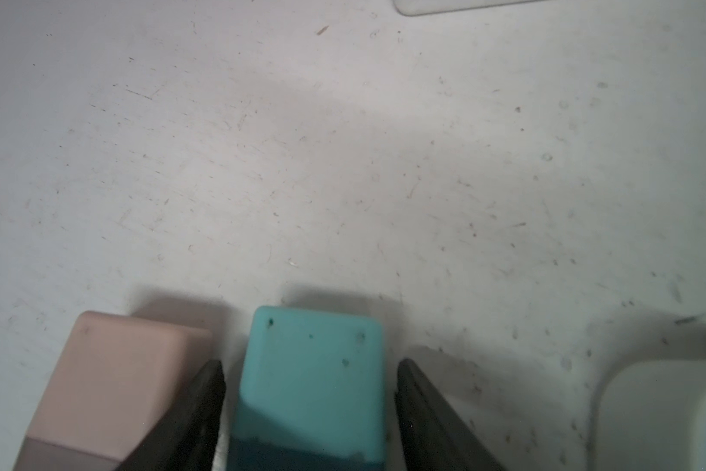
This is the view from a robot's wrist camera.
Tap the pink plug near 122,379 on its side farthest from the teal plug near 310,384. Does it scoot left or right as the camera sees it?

right

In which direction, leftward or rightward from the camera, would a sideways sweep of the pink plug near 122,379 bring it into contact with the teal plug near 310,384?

rightward

